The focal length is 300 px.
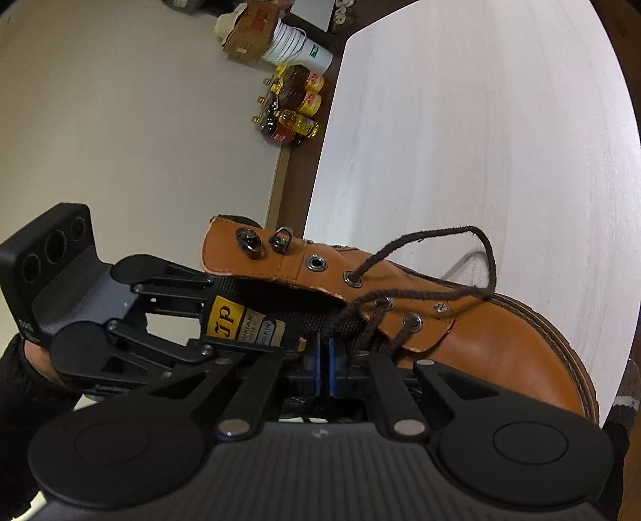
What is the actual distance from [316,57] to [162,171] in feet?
3.814

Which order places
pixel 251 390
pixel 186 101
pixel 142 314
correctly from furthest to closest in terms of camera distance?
1. pixel 186 101
2. pixel 142 314
3. pixel 251 390

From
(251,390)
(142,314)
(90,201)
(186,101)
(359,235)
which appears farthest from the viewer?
(186,101)

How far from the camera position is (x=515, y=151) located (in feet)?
0.543

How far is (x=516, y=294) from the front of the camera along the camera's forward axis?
0.162 meters

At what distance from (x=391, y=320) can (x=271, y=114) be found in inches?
66.53

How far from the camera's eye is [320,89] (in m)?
1.556

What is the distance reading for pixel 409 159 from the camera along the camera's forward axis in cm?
25.0

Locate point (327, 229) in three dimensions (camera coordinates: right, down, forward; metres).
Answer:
(0.004, -0.051, 0.341)

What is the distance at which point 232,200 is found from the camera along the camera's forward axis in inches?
63.94

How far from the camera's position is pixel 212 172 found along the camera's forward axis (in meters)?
1.527

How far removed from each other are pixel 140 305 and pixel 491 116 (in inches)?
11.05

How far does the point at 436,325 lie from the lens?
155 mm

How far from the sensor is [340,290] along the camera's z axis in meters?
0.157

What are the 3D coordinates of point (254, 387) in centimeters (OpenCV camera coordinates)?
(-1.8, 3.0, 7.2)

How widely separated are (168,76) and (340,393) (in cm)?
188.5

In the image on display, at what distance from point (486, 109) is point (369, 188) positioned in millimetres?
142

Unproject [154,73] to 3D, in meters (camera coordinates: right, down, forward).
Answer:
(-0.967, -1.141, 1.208)

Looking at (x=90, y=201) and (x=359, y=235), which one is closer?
(x=359, y=235)

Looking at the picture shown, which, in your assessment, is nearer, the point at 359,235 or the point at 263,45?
the point at 359,235

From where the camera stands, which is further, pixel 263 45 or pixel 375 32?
pixel 263 45

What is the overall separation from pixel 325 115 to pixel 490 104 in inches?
61.11

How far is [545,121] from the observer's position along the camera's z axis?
143mm
